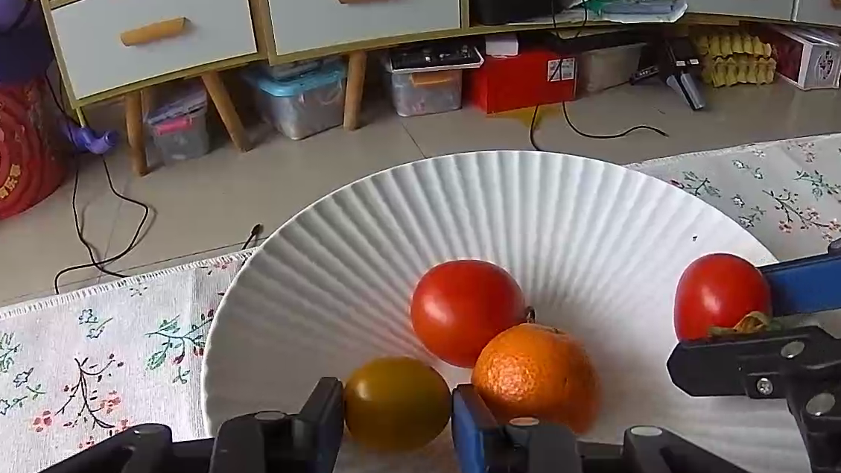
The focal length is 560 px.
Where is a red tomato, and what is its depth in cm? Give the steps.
Position in the image: (467, 310)
Opposite edges: (419, 341), (510, 274)
Size in pixels = √((510 − 419)² + (341 − 274)²) = 113 px
Actual size ≈ 3.7 cm
Distance = focal length × actual size / size in pixels = 560 × 3.7 / 113 = 18.3 cm
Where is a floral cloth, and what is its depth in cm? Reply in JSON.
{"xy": [63, 354], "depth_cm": 21.6}
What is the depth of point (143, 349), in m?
0.213
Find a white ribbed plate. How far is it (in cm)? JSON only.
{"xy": [562, 205], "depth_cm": 22.4}
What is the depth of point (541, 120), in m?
1.043
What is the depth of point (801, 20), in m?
1.091
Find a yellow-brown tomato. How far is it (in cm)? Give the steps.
Position in the image: (396, 402)
Opposite edges: (398, 356), (398, 451)
Size in pixels = 451 − 356 = 95 px
Actual size ≈ 2.5 cm
Distance = focal length × actual size / size in pixels = 560 × 2.5 / 95 = 14.7 cm
